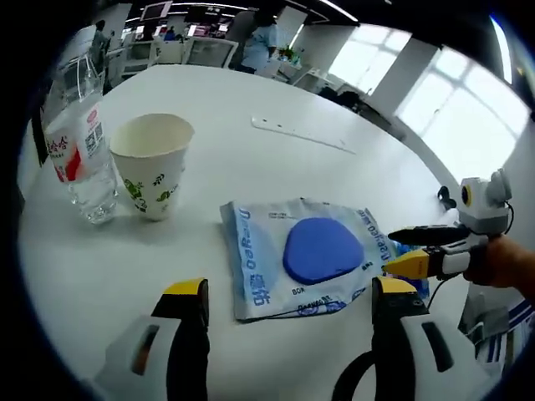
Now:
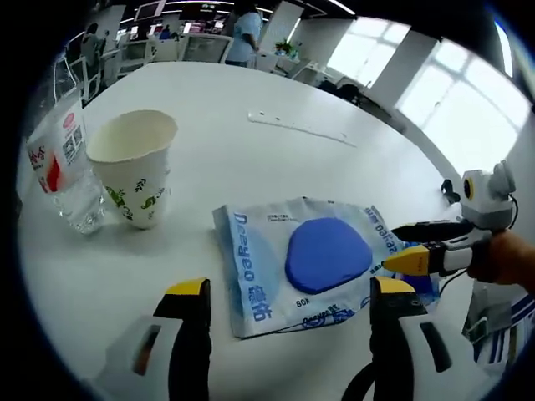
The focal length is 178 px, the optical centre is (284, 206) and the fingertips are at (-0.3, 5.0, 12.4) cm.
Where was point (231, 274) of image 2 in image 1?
[235, 262]
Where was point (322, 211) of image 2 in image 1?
[318, 212]
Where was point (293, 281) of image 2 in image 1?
[290, 272]
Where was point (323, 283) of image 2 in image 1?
[318, 275]
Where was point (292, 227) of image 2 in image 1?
[290, 224]
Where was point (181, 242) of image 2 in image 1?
[191, 234]
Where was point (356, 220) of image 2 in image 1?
[350, 221]
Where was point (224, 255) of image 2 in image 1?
[229, 245]
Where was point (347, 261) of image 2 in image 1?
[340, 258]
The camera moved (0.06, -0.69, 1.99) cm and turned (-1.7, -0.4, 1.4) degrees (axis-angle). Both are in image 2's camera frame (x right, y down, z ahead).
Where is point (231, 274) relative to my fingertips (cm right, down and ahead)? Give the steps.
In image 1: (235, 262)
Lens distortion: too large to triangulate
Depth: about 12.6 cm
Right of the camera: about -4.1 cm
Down from the camera: about 5.3 cm
From the fingertips = (right, down, depth) - fingertips = (-4.1, 5.3, 12.6) - (-0.3, 5.0, 12.4) = (-3.8, 0.3, 0.2) cm
Would the fingertips close on that exact spot? maybe
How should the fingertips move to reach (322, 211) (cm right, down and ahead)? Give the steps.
In image 1: (318, 212)
Lens distortion: small
With the camera's turn undone = (318, 212) rotated by (1.7, 0.4, -1.4) degrees = (319, 206)
Shift in y = 206 - 211 = -5 px, too small to triangulate
Depth: about 20.0 cm
Right of the camera = (x - centre x) * depth / focal length = (322 - 284) * 20.0 / 178 = 4.3 cm
Down from the camera = (y - centre y) * depth / focal length = (211 - 206) * 20.0 / 178 = 0.6 cm
From the fingertips = (right, down, depth) - fingertips = (4.3, 0.6, 20.0) - (-0.3, 5.0, 12.4) = (4.6, -4.4, 7.6) cm
Would the fingertips close on that exact spot? no
